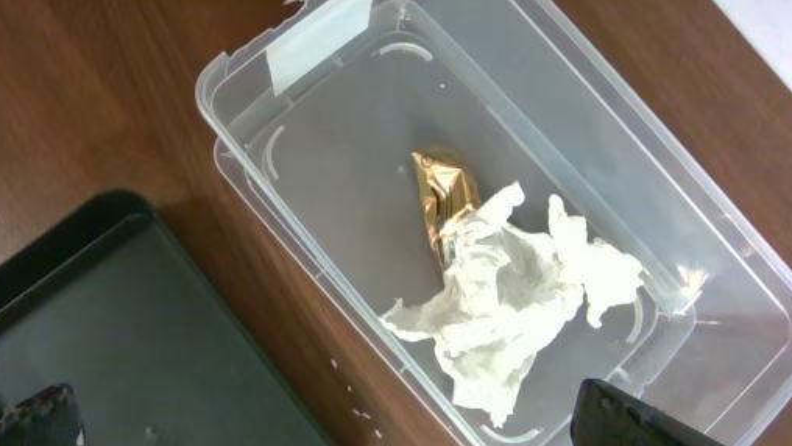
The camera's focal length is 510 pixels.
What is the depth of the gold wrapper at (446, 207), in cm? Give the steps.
Real size ≈ 3.8 cm
Endpoints: (423, 212), (479, 202)
Apparent size = √((479 - 423)² + (212 - 202)²) = 57 px
Distance from the camera = focal length × real size / apparent size = 510 × 3.8 / 57 = 34.0 cm
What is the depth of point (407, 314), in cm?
30.2
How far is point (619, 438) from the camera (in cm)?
8.1
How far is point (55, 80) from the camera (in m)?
0.36
